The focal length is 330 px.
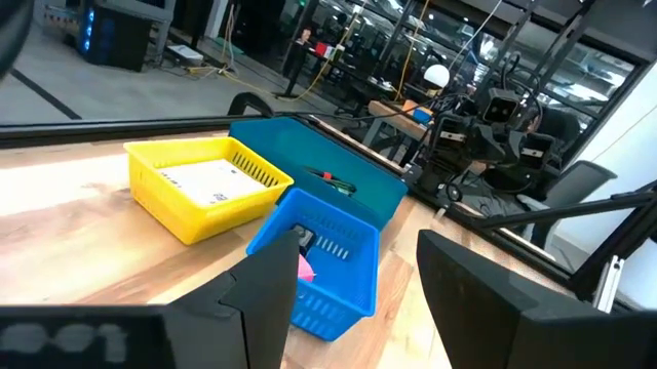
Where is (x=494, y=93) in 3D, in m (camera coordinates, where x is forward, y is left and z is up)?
(0.547, -0.271, 0.157)

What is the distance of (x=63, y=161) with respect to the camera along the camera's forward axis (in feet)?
1.103

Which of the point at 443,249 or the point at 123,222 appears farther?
the point at 123,222

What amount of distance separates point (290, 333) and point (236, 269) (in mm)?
227

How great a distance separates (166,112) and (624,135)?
173.05 inches

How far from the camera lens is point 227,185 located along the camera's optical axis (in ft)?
1.266

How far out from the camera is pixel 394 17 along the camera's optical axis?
159.90 inches

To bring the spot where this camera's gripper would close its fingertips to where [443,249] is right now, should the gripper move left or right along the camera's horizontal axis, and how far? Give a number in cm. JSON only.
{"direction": "right", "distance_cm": 2.0}

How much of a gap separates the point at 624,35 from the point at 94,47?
519.8 cm

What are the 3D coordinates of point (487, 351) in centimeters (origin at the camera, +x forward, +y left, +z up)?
(6.8, -3.2, -3.4)

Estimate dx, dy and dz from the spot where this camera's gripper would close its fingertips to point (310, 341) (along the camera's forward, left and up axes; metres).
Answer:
(0.171, 0.027, -0.111)

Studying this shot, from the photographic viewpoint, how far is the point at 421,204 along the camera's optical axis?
73.4 cm

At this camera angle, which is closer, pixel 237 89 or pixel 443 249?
pixel 443 249

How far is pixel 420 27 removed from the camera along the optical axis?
13.159ft

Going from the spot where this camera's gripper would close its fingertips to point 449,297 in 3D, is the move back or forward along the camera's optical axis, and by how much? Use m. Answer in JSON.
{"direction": "back", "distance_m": 0.026}

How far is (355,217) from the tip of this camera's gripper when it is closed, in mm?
287

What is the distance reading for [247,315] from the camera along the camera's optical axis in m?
0.061

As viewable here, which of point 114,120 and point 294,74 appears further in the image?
point 294,74

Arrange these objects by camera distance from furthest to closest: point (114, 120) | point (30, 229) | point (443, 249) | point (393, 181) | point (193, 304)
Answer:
point (393, 181)
point (114, 120)
point (30, 229)
point (443, 249)
point (193, 304)

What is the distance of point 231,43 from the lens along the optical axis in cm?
492.4

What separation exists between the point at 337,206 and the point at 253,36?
5080 mm

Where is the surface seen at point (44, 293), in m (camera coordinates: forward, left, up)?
(0.219, 0.191, -0.070)

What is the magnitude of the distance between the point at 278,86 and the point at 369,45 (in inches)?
61.13

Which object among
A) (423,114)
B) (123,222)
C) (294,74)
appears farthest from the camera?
(294,74)

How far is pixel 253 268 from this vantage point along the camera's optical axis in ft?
0.255

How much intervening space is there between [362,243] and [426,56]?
4.127 meters

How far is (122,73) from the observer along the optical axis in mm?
3057
